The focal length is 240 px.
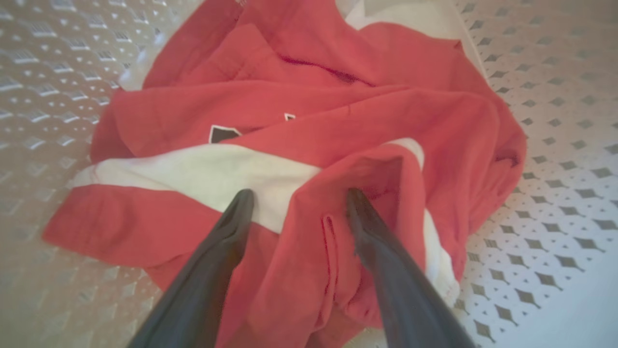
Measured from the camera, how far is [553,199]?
0.126m

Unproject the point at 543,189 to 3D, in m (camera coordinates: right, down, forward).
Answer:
(0.139, 0.014, 0.132)

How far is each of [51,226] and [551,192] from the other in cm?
27.0

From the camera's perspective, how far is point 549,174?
132 mm

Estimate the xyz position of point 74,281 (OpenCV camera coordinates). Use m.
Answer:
(-0.118, 0.059, 0.114)

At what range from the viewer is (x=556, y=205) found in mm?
124

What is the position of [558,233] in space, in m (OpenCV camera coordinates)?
(0.133, 0.036, 0.117)

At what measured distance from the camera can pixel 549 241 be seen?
0.118m

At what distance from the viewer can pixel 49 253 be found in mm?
109

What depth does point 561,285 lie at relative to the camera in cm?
10.2

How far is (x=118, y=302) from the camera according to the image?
4.98 inches

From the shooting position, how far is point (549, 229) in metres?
0.121

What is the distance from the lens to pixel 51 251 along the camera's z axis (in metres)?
0.110
